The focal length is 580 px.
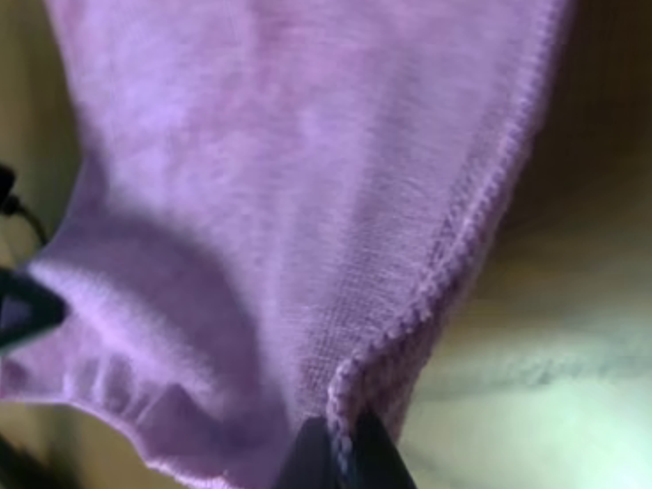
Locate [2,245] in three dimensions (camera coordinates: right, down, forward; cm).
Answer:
(-26.8, 0.1, 47.7)

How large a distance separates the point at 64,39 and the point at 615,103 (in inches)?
11.81

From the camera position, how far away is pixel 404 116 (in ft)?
0.582

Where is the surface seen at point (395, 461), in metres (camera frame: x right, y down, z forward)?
(0.009, 0.029, 0.077)

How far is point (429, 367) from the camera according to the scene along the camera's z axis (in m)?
0.187

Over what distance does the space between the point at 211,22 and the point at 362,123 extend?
3.44 inches

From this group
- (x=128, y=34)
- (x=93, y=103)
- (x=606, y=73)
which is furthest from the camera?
(x=93, y=103)

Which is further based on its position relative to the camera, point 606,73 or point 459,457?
point 459,457

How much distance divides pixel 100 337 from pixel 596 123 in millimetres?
225

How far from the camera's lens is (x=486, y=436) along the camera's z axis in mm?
175

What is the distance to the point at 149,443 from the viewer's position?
237mm

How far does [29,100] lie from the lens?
15.61 inches

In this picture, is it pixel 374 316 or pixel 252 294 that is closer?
pixel 374 316

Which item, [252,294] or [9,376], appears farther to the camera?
[9,376]

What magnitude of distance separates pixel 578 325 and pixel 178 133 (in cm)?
18.5

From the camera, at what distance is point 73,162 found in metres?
0.357

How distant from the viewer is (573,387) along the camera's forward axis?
15.4 cm

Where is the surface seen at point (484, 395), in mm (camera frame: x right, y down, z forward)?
(48, 46, 174)

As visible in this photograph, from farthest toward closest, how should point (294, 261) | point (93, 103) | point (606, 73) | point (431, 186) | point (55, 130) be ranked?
1. point (55, 130)
2. point (93, 103)
3. point (294, 261)
4. point (431, 186)
5. point (606, 73)

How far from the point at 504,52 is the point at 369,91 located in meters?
0.046

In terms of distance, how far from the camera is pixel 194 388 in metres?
0.233

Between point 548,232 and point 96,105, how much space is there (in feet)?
0.815

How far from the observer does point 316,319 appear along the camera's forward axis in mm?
204
